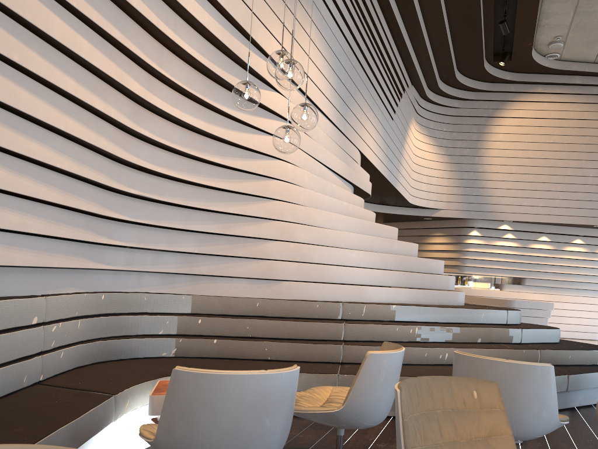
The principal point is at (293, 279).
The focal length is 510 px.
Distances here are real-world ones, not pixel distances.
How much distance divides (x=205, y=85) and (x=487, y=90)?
9822 millimetres

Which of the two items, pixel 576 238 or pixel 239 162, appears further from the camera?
pixel 576 238

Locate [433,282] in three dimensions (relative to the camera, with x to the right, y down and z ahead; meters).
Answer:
(1.63, 0.02, 5.96)

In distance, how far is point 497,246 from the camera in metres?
12.4

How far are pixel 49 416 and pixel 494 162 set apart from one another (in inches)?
451

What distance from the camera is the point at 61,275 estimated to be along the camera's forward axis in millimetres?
3369

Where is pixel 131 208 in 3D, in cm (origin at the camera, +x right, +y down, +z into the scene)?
(-116, -52, 371)

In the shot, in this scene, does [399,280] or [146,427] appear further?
[399,280]

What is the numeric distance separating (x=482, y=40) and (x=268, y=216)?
7461mm

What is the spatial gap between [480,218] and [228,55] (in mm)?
9365

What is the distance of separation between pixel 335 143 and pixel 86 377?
3878 millimetres

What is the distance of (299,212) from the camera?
4.84 meters

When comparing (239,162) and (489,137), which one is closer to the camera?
(239,162)

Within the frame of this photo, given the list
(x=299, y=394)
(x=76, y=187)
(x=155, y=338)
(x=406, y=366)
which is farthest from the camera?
(x=406, y=366)

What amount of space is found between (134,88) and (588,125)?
455 inches

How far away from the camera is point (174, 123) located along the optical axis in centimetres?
373

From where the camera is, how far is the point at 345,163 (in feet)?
21.0

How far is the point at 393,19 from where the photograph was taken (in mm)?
8071

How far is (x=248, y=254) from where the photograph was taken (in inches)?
179

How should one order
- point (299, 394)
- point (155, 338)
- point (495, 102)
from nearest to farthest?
point (299, 394)
point (155, 338)
point (495, 102)

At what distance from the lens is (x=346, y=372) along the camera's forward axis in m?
4.25

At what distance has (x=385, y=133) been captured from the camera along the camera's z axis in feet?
27.6

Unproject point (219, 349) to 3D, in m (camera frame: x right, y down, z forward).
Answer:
(-0.63, 0.59, 4.39)
